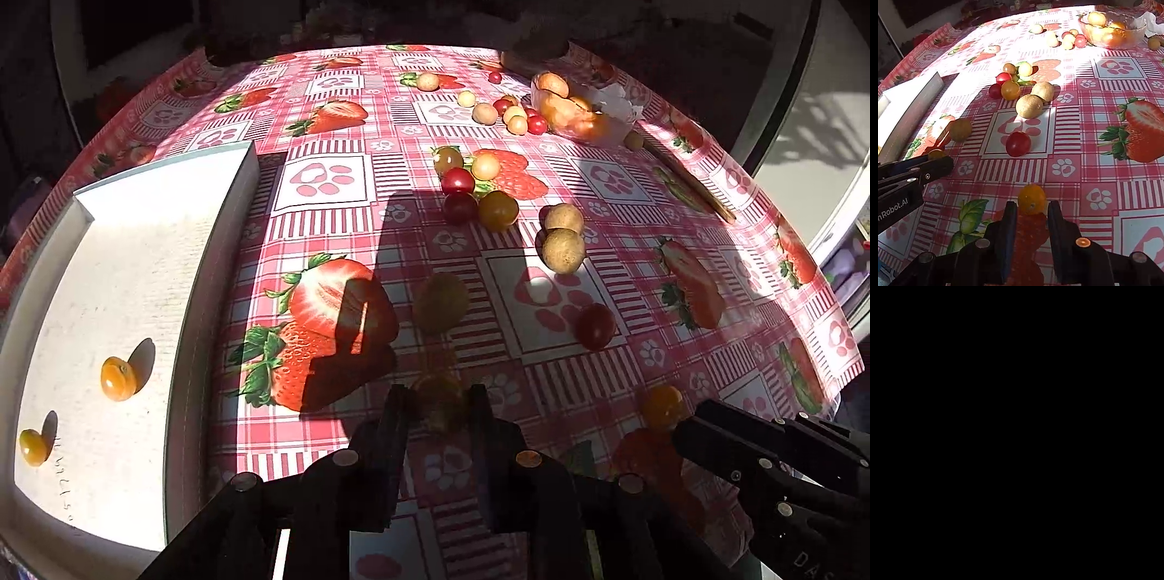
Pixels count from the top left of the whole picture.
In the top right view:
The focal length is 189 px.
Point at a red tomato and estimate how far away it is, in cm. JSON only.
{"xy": [1018, 144], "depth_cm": 16.3}
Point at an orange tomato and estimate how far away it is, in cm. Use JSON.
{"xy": [1032, 198], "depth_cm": 13.2}
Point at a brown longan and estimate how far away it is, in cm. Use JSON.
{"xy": [960, 130], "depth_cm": 19.4}
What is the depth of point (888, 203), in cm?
8.1
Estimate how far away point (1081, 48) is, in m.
0.28
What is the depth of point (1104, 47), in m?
0.26
